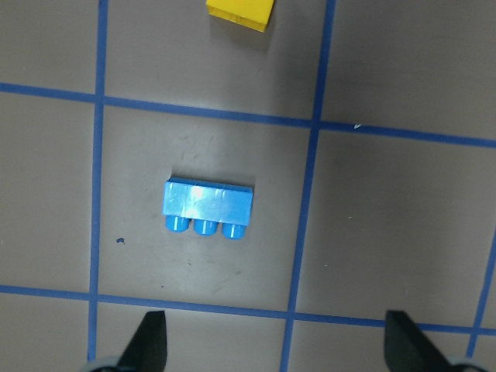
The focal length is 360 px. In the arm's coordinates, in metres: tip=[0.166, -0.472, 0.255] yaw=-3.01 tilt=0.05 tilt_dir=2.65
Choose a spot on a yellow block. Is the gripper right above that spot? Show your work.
Yellow block: pixel (250, 13)
Spot straight below the gripper: (253, 204)
Gap right in the picture ≈ -0.001 m
Gap up in the picture ≈ 0.200 m
Picture right, in the arm's axes = (cos(yaw), sin(yaw)) = (cos(-3.01), sin(-3.01)) = (-0.991, -0.131)
Picture up, in the arm's axes = (-sin(yaw), cos(yaw)) = (0.131, -0.991)
Move = gap right × picture right + gap up × picture up = -0.001 × (-0.991, -0.131) + 0.200 × (0.131, -0.991) = (0.027, -0.198) m
Target = tip + move = (0.166, -0.472) + (0.027, -0.198) = (0.193, -0.670) m
Distance to move = √(0.027² + (-0.198)²) = 0.200 m
Lined up (within 0.02 m)? 0.200 ≥ 0.02, so no
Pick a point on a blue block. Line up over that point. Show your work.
Blue block: pixel (211, 203)
Spot straight below the gripper: (253, 204)
Gap right in the picture ≈ -0.047 m
Gap up in the picture ≈ 0.008 m
Picture right, in the arm's axes = (cos(yaw), sin(yaw)) = (cos(-3.01), sin(-3.01)) = (-0.991, -0.131)
Picture up, in the arm's axes = (-sin(yaw), cos(yaw)) = (0.131, -0.991)
Move = gap right × picture right + gap up × picture up = -0.047 × (-0.991, -0.131) + 0.008 × (0.131, -0.991) = (0.048, -0.002) m
Target = tip + move = (0.166, -0.472) + (0.048, -0.002) = (0.214, -0.474) m
Distance to move = √(0.048² + (-0.002)²) = 0.048 m
Lined up already (within 0.02 m)? 0.048 ≥ 0.02, so no
